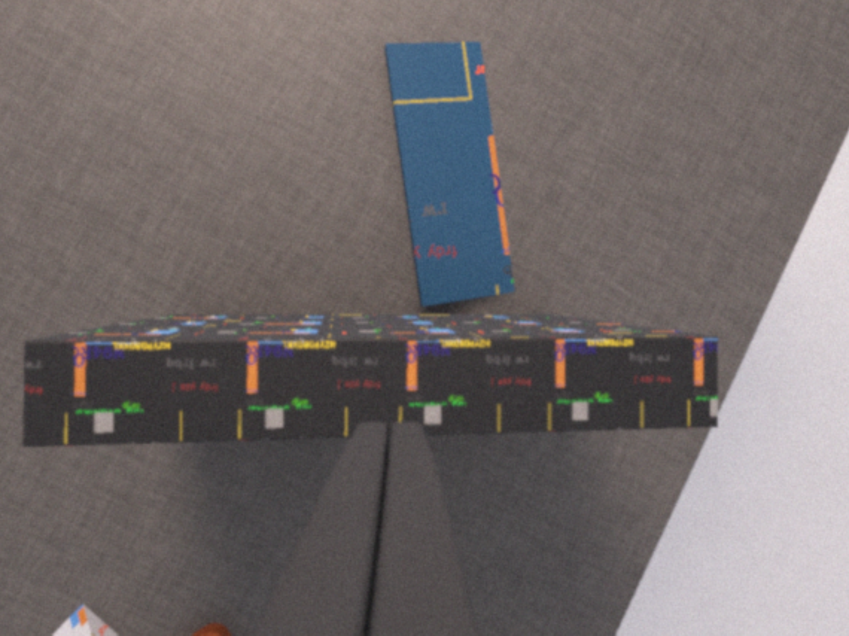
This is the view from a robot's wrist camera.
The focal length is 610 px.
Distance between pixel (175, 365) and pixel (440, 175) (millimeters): 218 mm
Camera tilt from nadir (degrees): 9°
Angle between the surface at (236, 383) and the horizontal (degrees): 0°
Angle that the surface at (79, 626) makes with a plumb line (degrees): 43°
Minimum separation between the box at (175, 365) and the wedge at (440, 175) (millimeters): 5 mm
